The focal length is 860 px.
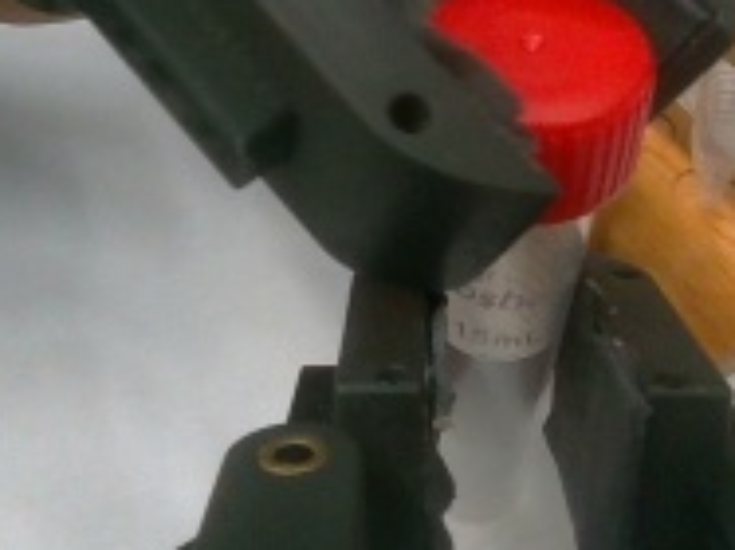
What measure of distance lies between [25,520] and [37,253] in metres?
0.087

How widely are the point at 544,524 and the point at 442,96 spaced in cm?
15.9

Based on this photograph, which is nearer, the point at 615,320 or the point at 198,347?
the point at 615,320

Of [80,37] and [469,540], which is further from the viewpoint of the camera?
[80,37]

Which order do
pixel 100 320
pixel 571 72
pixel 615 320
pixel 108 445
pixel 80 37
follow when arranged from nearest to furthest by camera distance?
1. pixel 571 72
2. pixel 615 320
3. pixel 108 445
4. pixel 100 320
5. pixel 80 37

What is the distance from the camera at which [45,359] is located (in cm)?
24.4

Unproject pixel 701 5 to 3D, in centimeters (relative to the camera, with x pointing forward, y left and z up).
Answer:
(7.8, -3.1, 2.5)

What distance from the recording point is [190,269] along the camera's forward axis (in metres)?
0.258

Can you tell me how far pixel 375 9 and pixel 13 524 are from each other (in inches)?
7.51

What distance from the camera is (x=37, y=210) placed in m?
0.279

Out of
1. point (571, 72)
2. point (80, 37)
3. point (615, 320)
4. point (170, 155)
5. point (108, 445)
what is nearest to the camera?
point (571, 72)

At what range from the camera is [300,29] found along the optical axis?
2.54 inches

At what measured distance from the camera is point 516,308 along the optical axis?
0.266ft

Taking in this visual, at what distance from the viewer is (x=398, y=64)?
2.58 inches

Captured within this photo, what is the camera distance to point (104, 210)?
0.276m

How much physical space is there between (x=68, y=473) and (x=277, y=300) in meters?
0.072

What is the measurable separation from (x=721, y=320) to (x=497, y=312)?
0.153 metres

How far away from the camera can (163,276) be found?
25.8 cm

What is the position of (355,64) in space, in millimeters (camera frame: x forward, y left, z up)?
(64, 1, 16)

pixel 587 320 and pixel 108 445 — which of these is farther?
pixel 108 445

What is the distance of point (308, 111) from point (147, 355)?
187 mm

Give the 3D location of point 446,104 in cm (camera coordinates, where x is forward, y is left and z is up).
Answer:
(6.5, -0.6, 1.3)

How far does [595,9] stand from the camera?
0.079 m
